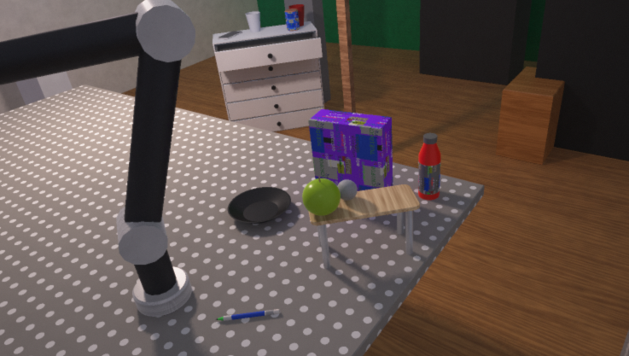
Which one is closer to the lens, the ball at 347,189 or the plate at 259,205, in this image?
It looks like the ball is nearer.
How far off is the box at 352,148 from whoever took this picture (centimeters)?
Estimated at 101.2 cm.
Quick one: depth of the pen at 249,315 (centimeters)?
Its depth is about 82.9 cm.
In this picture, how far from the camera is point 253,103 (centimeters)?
284.5 cm.
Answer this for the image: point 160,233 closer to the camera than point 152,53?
no
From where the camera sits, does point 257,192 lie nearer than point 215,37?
yes
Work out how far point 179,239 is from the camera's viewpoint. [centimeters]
Roughly 105.4 cm from the viewpoint.
